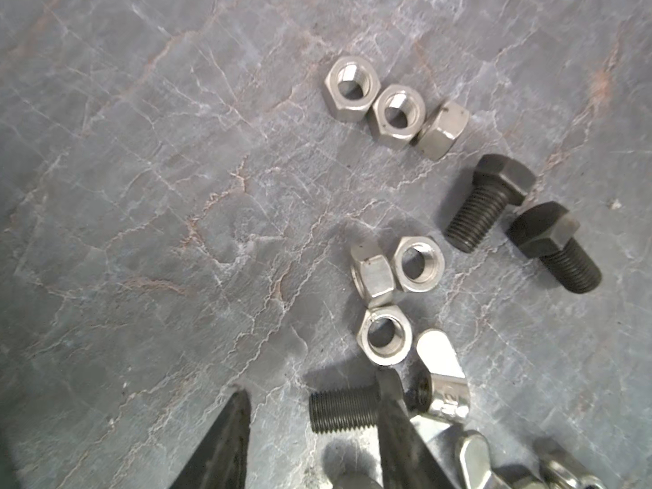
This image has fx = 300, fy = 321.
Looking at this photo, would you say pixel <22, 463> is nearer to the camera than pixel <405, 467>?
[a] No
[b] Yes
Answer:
a
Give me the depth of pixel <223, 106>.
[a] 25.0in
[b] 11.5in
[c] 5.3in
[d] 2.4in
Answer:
c
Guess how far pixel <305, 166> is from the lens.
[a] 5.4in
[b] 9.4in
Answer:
a
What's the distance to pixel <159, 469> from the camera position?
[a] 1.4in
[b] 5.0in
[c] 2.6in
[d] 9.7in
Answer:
b
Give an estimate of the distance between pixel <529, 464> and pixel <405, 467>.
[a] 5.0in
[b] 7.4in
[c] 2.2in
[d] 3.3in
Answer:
a
